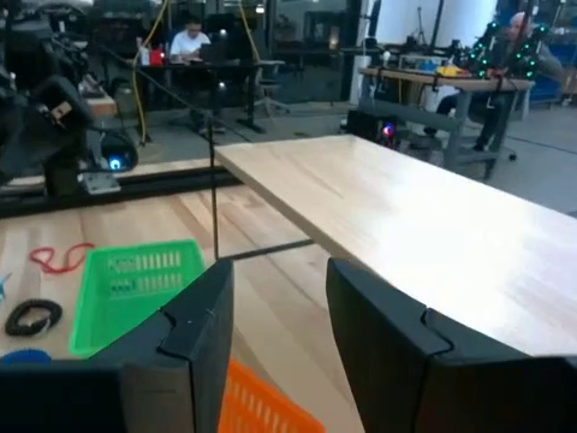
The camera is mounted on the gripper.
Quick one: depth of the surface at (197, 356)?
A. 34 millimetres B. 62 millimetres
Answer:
B. 62 millimetres
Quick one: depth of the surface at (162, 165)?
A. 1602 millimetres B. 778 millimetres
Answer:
B. 778 millimetres
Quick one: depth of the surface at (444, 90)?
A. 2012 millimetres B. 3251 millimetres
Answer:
B. 3251 millimetres
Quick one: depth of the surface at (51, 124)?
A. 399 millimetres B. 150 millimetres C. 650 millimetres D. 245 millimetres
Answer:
A. 399 millimetres
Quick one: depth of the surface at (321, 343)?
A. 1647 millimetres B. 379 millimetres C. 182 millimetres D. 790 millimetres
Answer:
B. 379 millimetres
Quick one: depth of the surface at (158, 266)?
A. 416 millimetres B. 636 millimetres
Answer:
A. 416 millimetres
